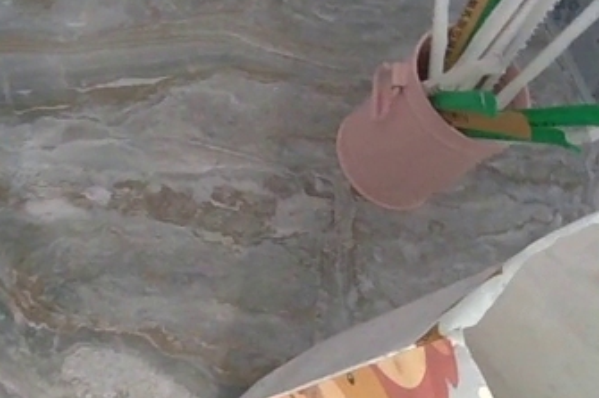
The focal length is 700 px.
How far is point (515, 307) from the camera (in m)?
0.347
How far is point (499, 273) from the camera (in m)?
0.228
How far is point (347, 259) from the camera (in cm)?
52.2
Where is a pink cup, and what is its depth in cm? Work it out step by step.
Pixel: (401, 156)
Edges: (372, 85), (446, 188)
Apparent size = sqrt((446 - 372)^2 + (188 - 85)^2) = 127 px
Physical size: about 9.6 cm
Depth = focal length * physical size / apparent size = 700 * 9.6 / 127 = 52.9 cm
